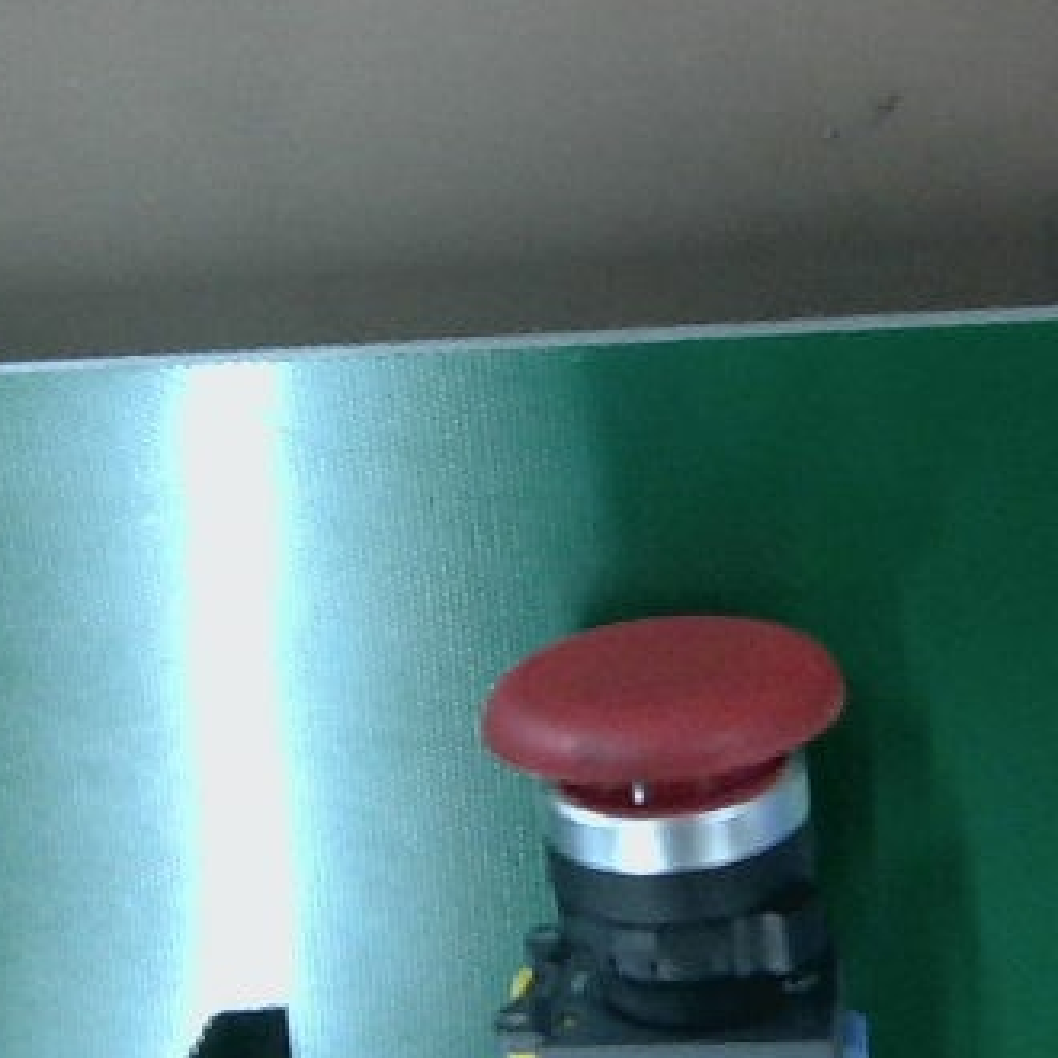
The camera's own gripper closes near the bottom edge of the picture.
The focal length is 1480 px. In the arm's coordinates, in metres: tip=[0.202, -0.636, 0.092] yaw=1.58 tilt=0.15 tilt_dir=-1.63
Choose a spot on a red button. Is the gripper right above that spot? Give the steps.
Red button: pixel (690, 706)
Where the gripper would land: (741, 1044)
Gap right in the image: about -0.006 m
Gap up in the image: about 0.037 m
Image right, in the arm's axes = (cos(yaw), sin(yaw)) = (cos(1.58), sin(1.58)) = (-0.009, 1.000)
Image up, in the arm's axes = (-sin(yaw), cos(yaw)) = (-1.000, -0.009)
Move = gap right * image right + gap up * image up = -0.006 * (-0.009, 1.000) + 0.037 * (-1.000, -0.009) = (-0.037, -0.006) m
Goal = tip + move = (0.202, -0.636) + (-0.037, -0.006) = (0.165, -0.642) m
Distance to move = sqrt((-0.037)^2 + (-0.006)^2) = 0.037 m
Lined up (within 0.02 m)? 0.037 >= 0.02, so no
